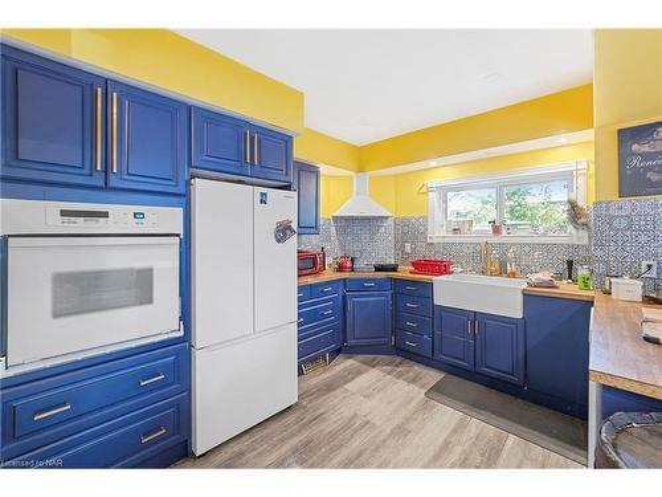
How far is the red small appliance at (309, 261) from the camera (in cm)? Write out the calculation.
Edges: (297, 263), (324, 263)
True size: about 28.7 cm
Apparent size = 324 - 297 = 27 px
Focal length: about 290 px
Distance = focal length * true size / apparent size = 290 * 28.7 / 27 = 308.3 cm
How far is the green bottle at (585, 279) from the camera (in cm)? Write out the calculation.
Edges: (583, 265), (584, 290)
True size: about 19.0 cm
Apparent size = sqrt((584 - 583)^2 + (290 - 265)^2) = 25 px
Distance = focal length * true size / apparent size = 290 * 19.0 / 25 = 220.4 cm
